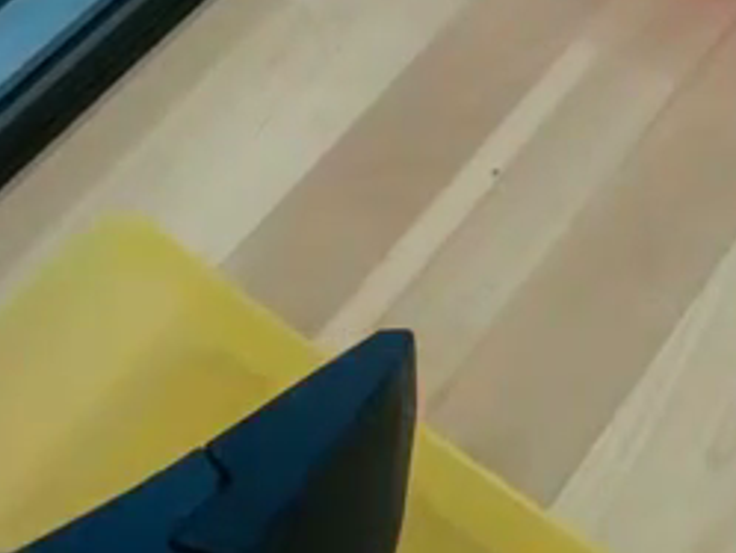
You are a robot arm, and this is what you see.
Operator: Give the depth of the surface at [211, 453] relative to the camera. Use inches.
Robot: Close to 3.1 in.
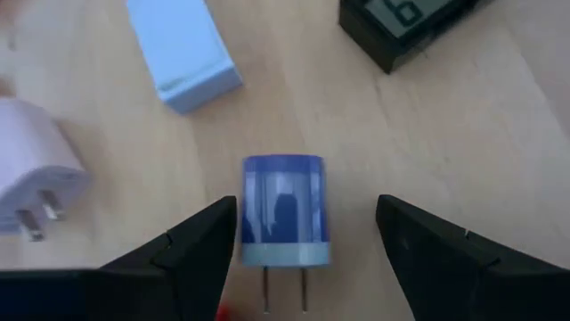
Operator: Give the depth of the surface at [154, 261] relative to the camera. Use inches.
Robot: Close to 2.4 in.
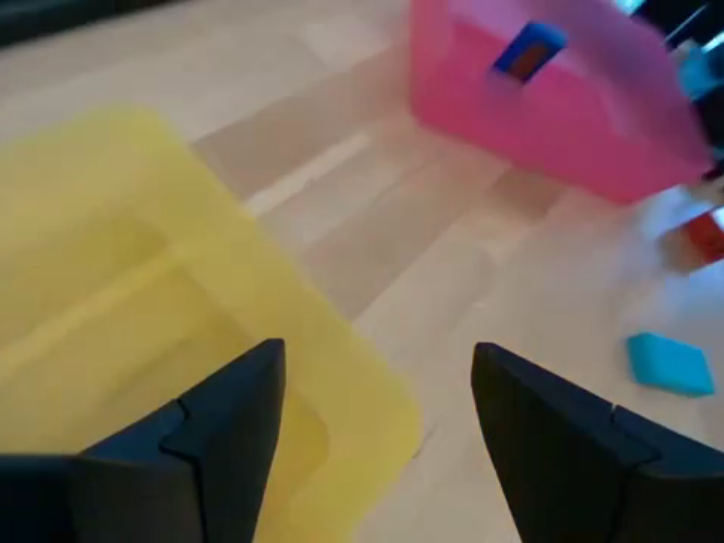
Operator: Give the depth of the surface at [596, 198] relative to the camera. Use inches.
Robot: Close to 17.5 in.
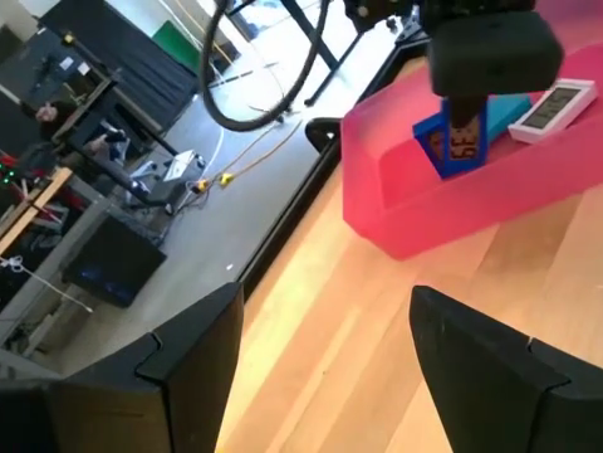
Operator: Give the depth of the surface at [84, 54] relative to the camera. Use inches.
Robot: Close to 110.6 in.
